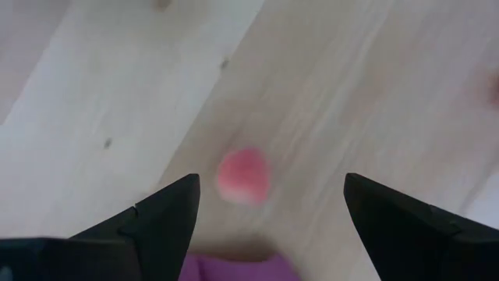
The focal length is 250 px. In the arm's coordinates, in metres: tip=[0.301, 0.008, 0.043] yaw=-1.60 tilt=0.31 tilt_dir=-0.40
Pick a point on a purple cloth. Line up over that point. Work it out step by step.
Purple cloth: at (203, 268)
Spot straight below the gripper: (263, 174)
Gap right in the picture ≈ -0.034 m
Gap up in the picture ≈ -0.057 m
Picture right, in the arm's axes = (cos(yaw), sin(yaw)) = (cos(-1.60), sin(-1.60)) = (-0.029, -1.000)
Picture up, in the arm's axes = (-sin(yaw), cos(yaw)) = (1.000, -0.029)
Move = gap right · picture right + gap up · picture up = -0.034 · (-0.029, -1.000) + (-0.057) · (1.000, -0.029) = (-0.056, 0.036) m
Goal = tip + move = (0.301, 0.008) + (-0.056, 0.036) = (0.245, 0.044) m
Distance to move = √((-0.056)² + 0.036²) = 0.067 m
Lined up before moving (within 0.02 m)? 0.067 ≥ 0.02, so no
